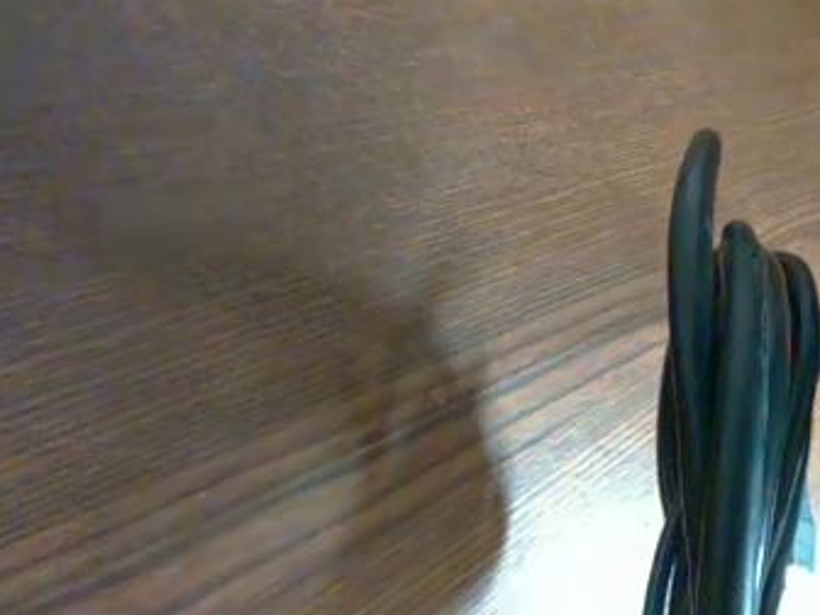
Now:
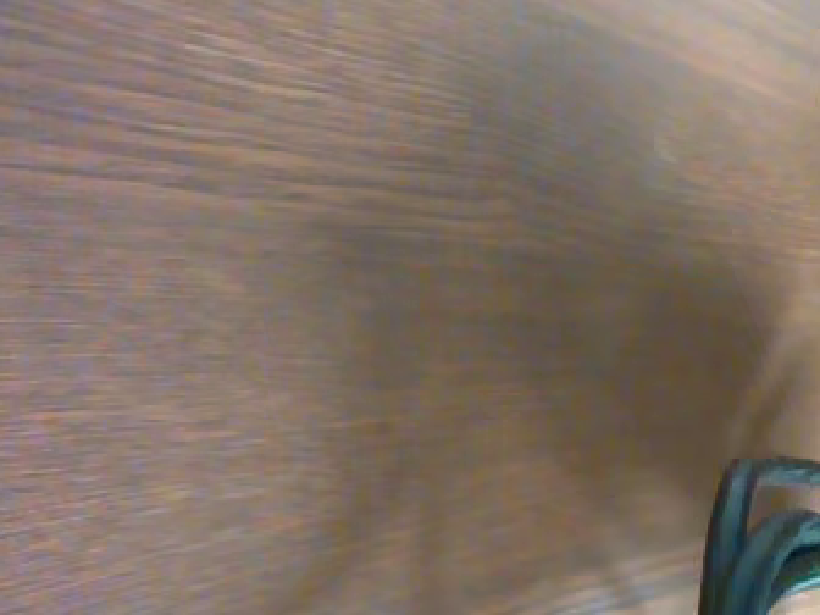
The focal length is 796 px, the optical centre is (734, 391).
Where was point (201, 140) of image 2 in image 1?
out of view
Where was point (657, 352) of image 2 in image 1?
[102, 102]
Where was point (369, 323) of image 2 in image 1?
out of view
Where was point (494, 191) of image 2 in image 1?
out of view
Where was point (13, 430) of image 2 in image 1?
out of view
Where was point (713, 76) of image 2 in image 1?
out of view
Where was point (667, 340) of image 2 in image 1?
[124, 75]
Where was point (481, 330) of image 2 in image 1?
out of view
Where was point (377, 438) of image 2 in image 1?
out of view
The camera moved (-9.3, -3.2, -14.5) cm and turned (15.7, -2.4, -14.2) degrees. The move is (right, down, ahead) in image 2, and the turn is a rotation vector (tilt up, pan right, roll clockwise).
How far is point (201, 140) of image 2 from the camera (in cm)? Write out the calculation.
In image 1: out of view, so can't triangulate
Depth: about 21.9 cm
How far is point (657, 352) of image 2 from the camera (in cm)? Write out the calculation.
In image 1: (102, 102)
Lens distortion: too large to triangulate
Depth: about 35.3 cm
